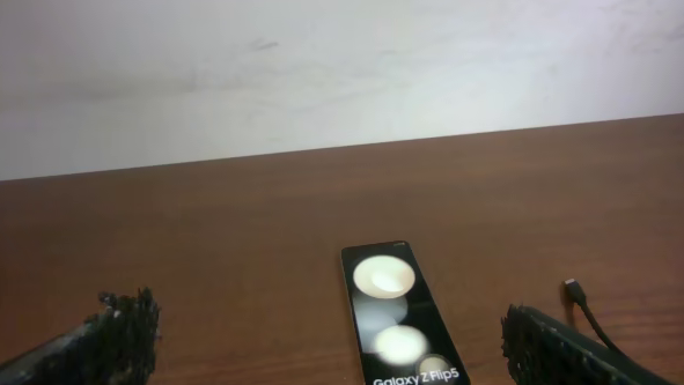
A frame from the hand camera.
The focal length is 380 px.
Operator: What's the z-distance of the pale wall at (315, 63) from the camera?
Robot: 57.0 centimeters
Operator: Say the depth of the point at (87, 256).
Robot: 41.8 centimeters
Operator: the point at (389, 116) further than 40 centimeters from cam
Robot: yes
